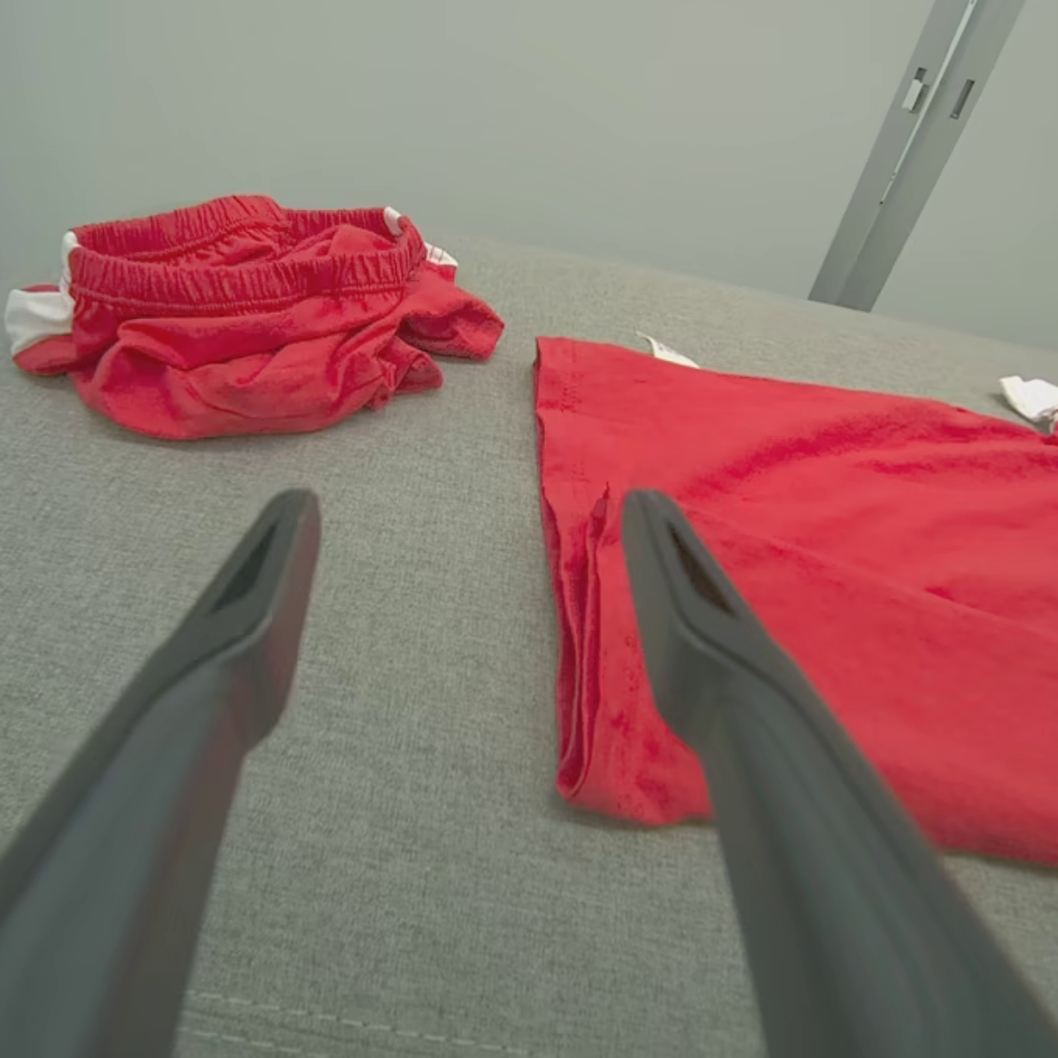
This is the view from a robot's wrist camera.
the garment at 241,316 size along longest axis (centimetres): 20.4
